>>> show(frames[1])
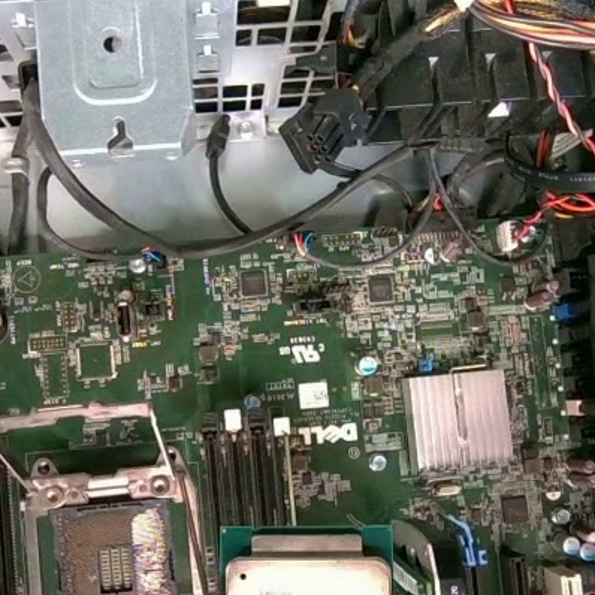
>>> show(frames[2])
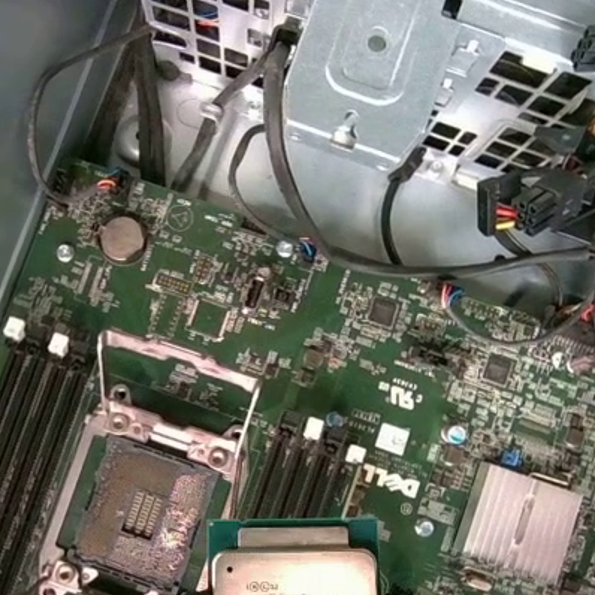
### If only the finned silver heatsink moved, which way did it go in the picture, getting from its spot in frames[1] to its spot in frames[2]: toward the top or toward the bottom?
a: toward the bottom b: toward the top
a

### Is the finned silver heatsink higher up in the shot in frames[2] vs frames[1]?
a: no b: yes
a

